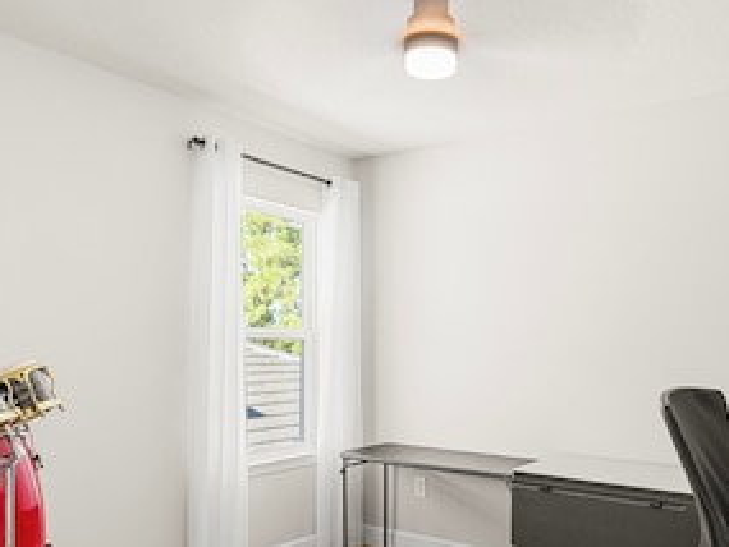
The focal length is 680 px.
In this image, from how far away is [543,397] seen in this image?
3.68m

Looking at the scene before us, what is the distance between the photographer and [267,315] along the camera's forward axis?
159 inches

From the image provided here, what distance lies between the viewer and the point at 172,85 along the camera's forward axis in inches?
135

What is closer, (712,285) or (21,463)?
(21,463)

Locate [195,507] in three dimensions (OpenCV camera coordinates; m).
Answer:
(-0.80, 1.15, 3.33)

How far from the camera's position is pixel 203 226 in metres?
3.50

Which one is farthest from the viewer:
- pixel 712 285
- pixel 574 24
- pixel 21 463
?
pixel 712 285

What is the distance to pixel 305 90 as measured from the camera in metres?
3.40

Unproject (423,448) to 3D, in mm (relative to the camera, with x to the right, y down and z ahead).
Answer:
(382, 1093, 4140)

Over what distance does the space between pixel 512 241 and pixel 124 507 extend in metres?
2.42

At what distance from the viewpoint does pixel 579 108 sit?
11.6ft

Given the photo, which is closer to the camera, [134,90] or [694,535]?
[694,535]

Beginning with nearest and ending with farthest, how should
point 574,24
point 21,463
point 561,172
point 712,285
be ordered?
point 21,463 → point 574,24 → point 712,285 → point 561,172

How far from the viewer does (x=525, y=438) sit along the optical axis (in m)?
3.73

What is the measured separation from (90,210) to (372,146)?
70.0 inches

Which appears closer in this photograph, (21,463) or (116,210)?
(21,463)

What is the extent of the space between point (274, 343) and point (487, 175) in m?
1.60

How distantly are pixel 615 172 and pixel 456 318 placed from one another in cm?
124

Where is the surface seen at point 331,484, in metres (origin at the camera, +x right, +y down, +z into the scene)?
(-0.18, 1.27, 4.04)

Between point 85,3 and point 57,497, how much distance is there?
196 cm

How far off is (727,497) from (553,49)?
1.94 meters

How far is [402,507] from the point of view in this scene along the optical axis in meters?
4.17

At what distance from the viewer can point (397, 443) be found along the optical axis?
14.1 feet
